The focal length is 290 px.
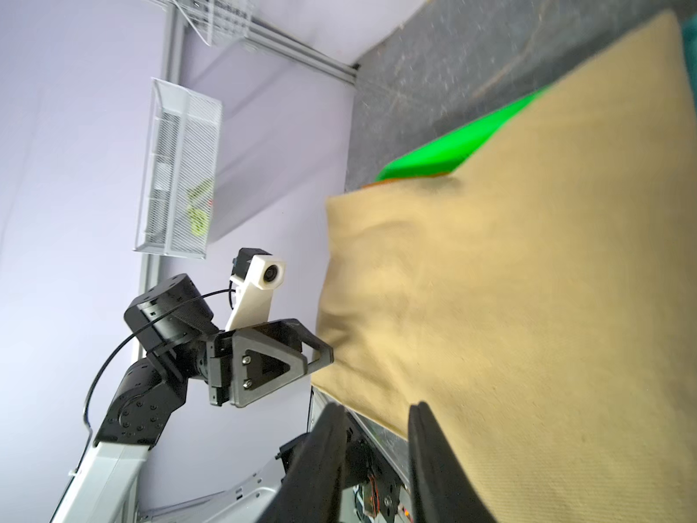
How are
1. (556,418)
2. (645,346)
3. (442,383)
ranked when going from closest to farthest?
(645,346) → (556,418) → (442,383)

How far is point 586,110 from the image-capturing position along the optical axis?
14.1cm

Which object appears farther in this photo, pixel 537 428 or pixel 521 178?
pixel 521 178

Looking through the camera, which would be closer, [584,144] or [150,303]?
[584,144]

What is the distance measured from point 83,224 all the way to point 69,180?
0.251ft

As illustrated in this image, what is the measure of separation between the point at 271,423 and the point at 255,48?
82.5 centimetres

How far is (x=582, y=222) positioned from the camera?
135 mm

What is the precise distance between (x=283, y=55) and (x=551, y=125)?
709mm

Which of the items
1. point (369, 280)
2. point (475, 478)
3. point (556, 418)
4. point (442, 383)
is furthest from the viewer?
point (369, 280)

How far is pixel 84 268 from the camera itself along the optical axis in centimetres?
59.2

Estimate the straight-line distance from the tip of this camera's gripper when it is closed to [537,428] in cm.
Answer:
10.3

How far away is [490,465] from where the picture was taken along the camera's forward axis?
0.158m

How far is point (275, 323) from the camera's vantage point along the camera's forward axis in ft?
1.119

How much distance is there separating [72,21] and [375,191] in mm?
676

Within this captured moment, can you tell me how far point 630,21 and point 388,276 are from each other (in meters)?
0.279

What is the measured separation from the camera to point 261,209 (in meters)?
0.714

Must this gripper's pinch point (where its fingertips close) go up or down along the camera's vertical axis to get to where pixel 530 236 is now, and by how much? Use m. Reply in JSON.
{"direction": "up", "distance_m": 0.063}

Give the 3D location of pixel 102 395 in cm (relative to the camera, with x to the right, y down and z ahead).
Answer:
(-48.0, 24.4, 61.5)

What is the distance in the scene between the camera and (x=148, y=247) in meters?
0.564

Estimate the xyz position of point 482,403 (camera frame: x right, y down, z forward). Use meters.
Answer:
(0.080, 0.079, 0.170)

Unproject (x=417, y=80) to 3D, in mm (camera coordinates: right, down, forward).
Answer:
(115, -276, 470)

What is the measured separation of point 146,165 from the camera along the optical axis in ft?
1.979

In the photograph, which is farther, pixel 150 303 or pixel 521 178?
pixel 150 303

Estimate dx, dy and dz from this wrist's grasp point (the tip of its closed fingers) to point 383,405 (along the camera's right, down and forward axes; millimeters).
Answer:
(23, 65, 155)

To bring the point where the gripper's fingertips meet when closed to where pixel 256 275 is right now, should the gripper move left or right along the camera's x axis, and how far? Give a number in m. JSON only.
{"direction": "left", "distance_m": 0.100}

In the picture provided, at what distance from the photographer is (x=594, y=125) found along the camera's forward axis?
0.137 metres

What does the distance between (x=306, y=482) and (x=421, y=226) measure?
0.200 meters
